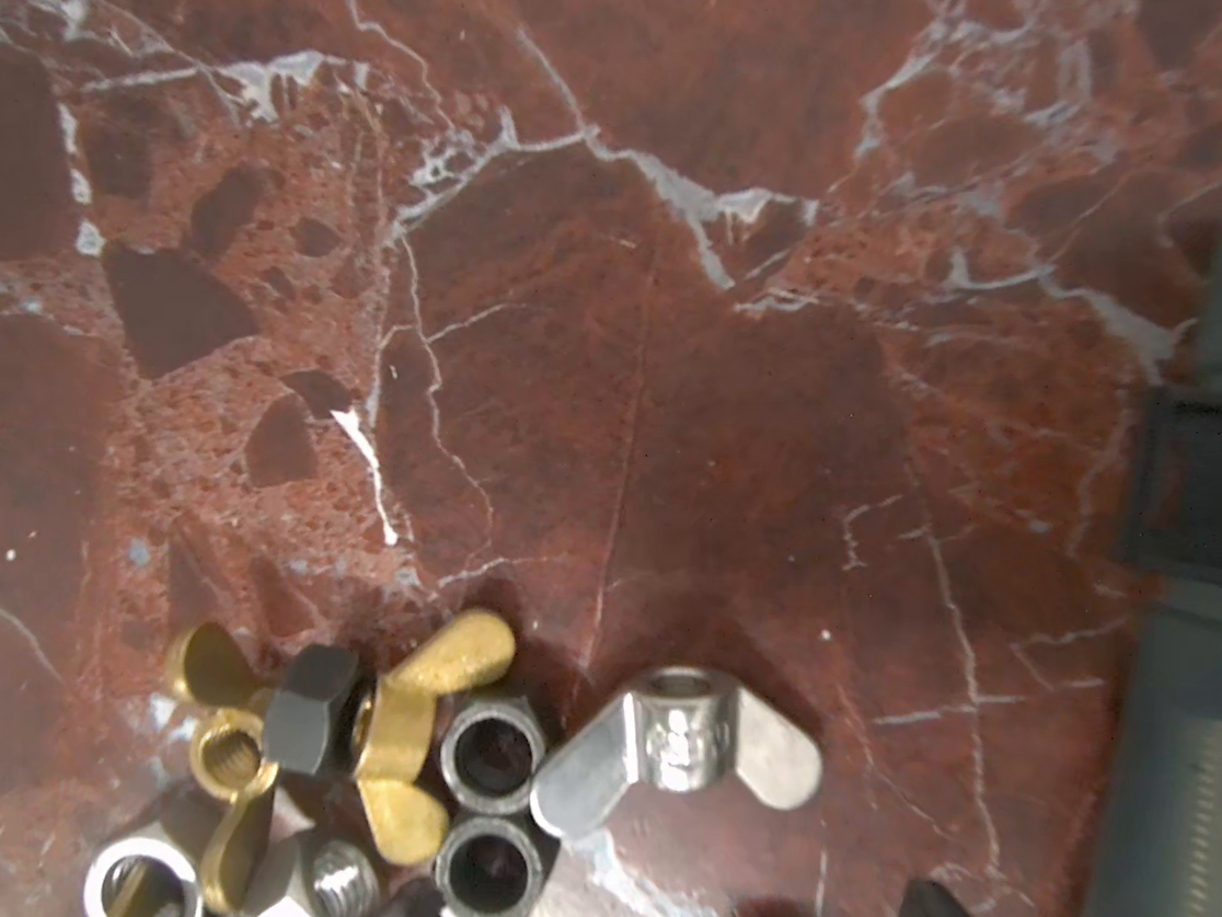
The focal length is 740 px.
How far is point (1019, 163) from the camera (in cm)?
13.9
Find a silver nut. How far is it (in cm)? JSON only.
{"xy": [312, 893], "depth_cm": 13.1}
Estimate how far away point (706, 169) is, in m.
0.14
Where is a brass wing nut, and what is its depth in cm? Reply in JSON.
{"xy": [465, 656], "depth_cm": 14.0}
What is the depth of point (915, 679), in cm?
14.5
